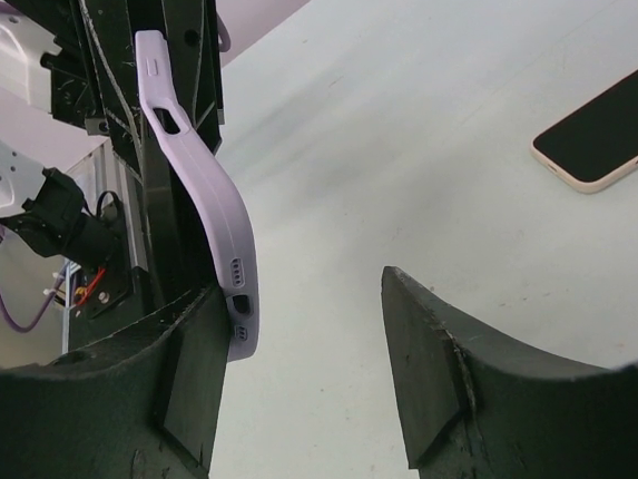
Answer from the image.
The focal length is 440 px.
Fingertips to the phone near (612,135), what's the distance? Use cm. Around 33.0 cm to the phone near (612,135).
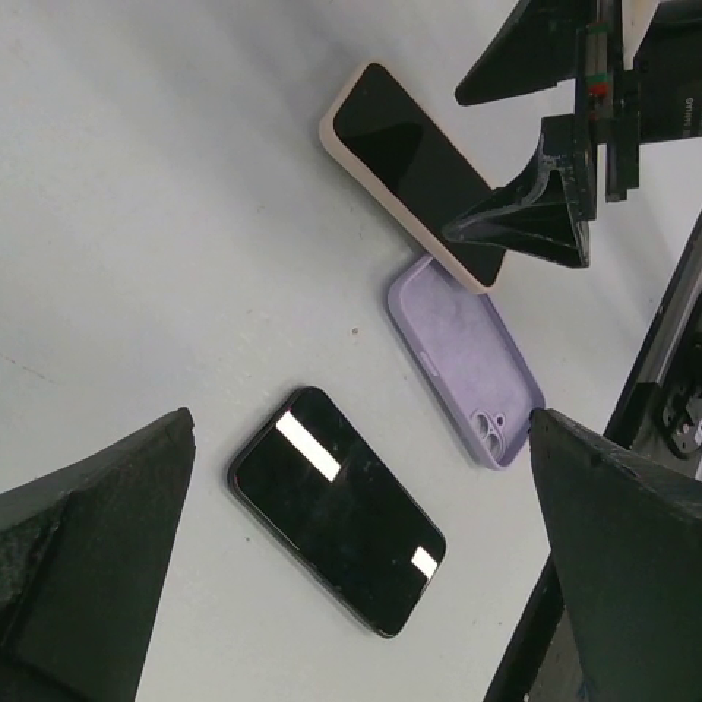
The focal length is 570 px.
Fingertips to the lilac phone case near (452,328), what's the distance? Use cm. Around 23.7 cm to the lilac phone case near (452,328).
